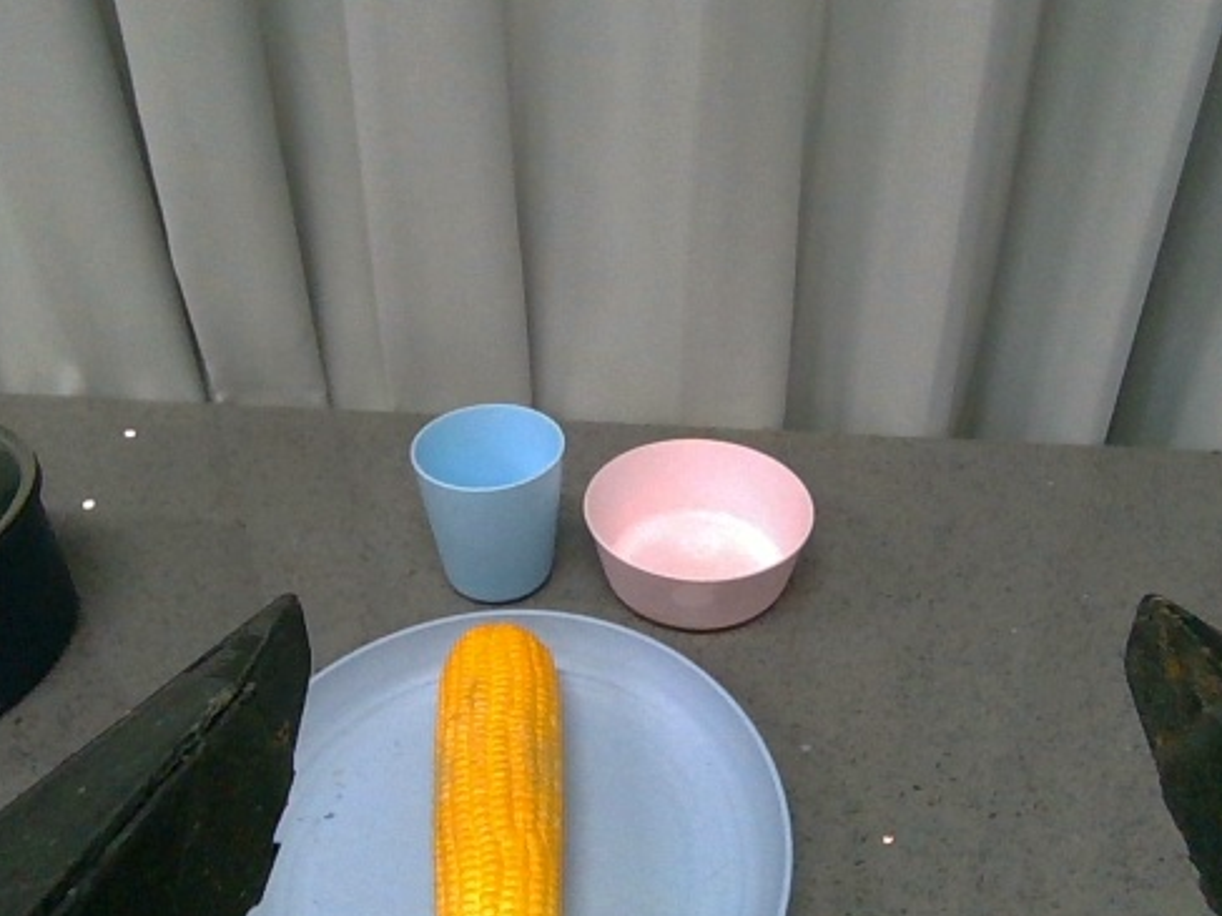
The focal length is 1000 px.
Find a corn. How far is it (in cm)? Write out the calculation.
Pixel: (500, 741)
Endpoints: (435, 804), (560, 804)
Apparent size = 560 − 435 = 125 px
Actual size ≈ 4.7 cm
Depth = focal length × actual size ÷ apparent size = 1000 × 4.7 ÷ 125 = 37.6 cm
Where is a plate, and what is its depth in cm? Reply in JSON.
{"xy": [678, 834], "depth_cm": 40.0}
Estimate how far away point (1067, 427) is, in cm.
66.5
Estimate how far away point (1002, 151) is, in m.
0.59
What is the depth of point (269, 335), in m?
0.67
